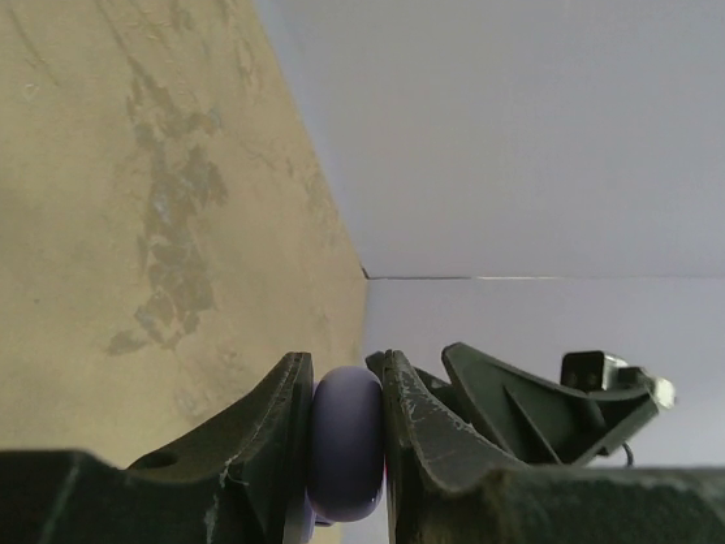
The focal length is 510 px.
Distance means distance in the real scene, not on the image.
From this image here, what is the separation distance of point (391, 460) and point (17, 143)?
0.22 m

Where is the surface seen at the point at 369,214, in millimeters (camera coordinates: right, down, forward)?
(11, -89, 786)

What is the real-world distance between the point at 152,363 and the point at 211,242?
0.11 m

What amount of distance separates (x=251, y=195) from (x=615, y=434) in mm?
339

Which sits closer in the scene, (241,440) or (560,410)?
(241,440)

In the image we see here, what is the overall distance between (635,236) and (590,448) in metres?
0.63

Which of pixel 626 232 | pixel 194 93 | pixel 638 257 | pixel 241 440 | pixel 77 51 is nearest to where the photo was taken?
pixel 241 440

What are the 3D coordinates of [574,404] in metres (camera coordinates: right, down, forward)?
(0.112, 0.070, 0.263)

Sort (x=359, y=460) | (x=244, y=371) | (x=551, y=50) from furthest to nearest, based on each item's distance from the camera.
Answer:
1. (x=551, y=50)
2. (x=244, y=371)
3. (x=359, y=460)

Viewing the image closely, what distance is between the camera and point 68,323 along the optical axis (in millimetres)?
249

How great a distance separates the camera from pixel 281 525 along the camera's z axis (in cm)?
9.3

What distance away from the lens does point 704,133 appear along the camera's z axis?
584mm

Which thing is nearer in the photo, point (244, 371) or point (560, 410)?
point (560, 410)

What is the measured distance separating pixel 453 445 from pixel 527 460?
0.19 meters

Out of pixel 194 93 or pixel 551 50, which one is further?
pixel 551 50

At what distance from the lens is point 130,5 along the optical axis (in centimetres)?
29.6

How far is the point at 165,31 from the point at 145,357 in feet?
0.68

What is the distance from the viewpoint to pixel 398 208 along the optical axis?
766mm

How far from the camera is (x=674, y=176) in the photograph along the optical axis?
0.65m

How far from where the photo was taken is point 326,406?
0.414 feet

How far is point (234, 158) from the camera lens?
0.42 metres

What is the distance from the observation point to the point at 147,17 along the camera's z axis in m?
0.31

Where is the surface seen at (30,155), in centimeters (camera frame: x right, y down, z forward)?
(-14.9, -5.2, 22.8)
